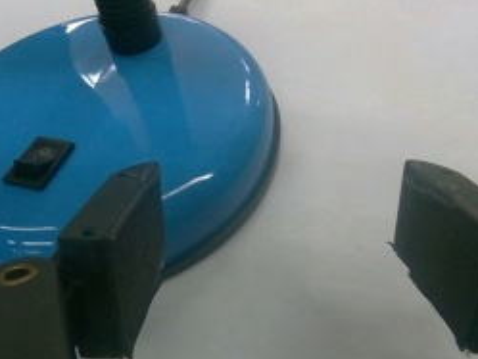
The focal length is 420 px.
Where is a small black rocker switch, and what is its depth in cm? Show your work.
Pixel: (41, 164)
Edge pixels: (22, 185), (56, 139)
Size in pixels = √((56 - 22)² + (185 - 139)²) = 57 px
Real size ≈ 2.0 cm
Depth = focal length · real size / size in pixels = 420 · 2.0 / 57 = 14.7 cm
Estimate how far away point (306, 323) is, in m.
0.126
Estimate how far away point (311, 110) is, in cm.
18.4
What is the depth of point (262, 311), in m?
0.129
